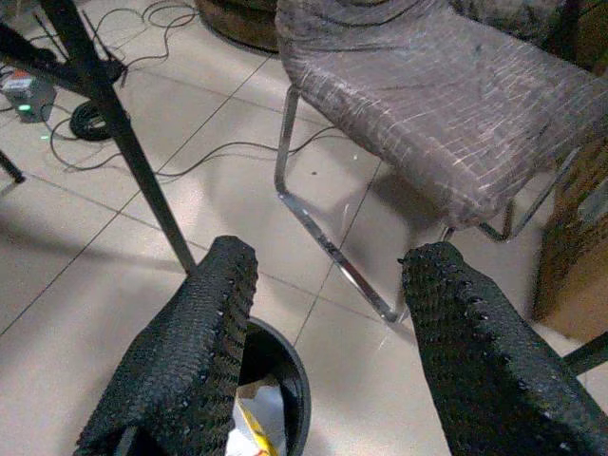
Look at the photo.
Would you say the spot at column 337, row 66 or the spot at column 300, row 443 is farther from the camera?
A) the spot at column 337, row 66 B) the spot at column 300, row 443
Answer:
A)
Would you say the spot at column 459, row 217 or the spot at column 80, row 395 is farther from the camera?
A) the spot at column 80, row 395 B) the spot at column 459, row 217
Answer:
A)
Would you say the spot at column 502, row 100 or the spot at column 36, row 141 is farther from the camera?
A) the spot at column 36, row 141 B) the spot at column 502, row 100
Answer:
A)
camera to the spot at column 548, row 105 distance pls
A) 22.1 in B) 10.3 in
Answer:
A)
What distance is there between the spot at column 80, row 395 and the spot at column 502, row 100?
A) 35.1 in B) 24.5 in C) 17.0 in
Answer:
A)
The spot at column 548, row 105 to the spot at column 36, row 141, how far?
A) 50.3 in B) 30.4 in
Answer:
A)
